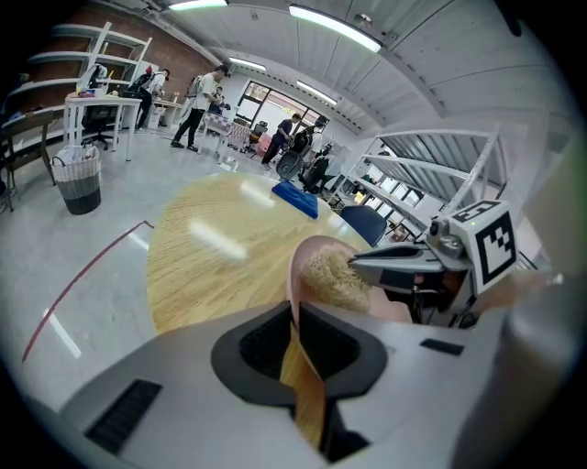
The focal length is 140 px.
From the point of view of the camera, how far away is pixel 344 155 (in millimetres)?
4293

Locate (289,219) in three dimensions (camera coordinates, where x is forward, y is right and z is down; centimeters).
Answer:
(29.4, -0.7, -3.1)

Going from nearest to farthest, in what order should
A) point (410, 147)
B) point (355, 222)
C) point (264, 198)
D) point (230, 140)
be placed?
point (264, 198) → point (355, 222) → point (410, 147) → point (230, 140)

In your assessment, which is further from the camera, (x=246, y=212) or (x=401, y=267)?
(x=246, y=212)

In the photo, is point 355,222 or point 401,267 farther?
point 355,222

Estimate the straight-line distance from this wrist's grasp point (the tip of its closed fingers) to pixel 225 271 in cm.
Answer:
8.1

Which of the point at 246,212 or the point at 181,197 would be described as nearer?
the point at 181,197

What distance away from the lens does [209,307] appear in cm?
9.9

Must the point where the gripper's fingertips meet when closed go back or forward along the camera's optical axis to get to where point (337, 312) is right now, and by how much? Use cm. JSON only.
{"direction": "back", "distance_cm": 2.6}

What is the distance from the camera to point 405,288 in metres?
0.114

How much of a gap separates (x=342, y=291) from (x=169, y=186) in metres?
1.885

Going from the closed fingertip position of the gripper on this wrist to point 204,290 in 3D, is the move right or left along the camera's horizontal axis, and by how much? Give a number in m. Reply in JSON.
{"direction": "left", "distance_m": 0.086}

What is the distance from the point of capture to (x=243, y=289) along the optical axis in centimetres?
12.8

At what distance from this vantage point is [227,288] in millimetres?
120

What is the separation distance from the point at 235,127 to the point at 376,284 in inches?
113.88

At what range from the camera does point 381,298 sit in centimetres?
19.0

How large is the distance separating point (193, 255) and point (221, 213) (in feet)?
0.279

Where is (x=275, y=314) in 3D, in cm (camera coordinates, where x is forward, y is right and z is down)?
(8.5, -1.1, 5.4)

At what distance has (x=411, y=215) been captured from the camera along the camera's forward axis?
0.930 meters

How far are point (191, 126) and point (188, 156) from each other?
0.658 metres

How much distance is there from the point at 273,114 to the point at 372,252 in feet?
19.076

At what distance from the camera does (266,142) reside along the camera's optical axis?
379.0cm

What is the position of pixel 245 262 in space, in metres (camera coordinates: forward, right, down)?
(0.154, -0.055, 0.033)

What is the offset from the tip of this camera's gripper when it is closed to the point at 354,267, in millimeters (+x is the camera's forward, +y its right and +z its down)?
(44, 65, -13)

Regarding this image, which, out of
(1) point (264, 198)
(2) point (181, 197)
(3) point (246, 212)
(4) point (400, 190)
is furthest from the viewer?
(4) point (400, 190)

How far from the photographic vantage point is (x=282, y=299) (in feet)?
0.471

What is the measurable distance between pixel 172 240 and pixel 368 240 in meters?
1.145
